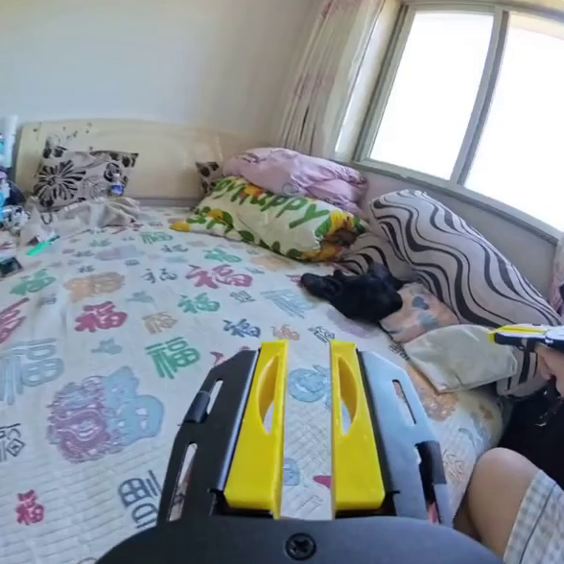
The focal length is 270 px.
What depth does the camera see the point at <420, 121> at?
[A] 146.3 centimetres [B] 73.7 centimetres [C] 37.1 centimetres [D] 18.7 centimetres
[A]
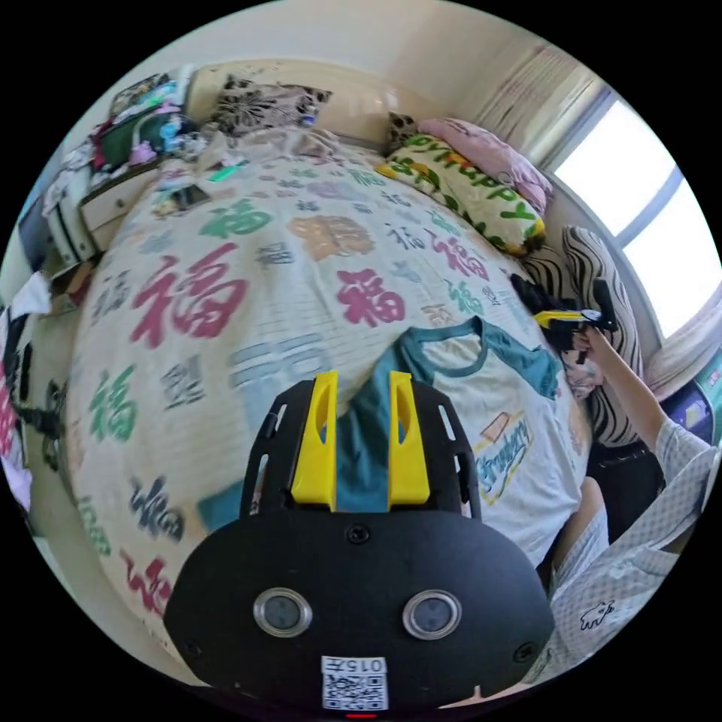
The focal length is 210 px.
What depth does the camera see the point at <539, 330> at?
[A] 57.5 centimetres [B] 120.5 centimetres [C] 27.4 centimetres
[A]
